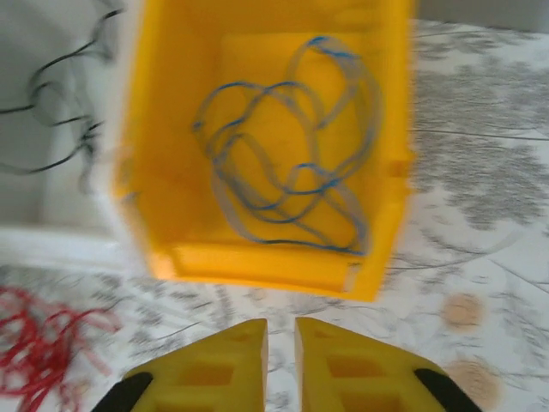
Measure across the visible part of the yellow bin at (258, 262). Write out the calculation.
Actual size ≈ 13.1 cm
Edge pixels: (104, 148), (413, 150)
Apparent size = √((413 - 104)² + (150 - 148)²) = 309 px
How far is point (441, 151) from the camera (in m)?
0.202
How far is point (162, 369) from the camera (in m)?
0.065
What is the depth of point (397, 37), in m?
0.137
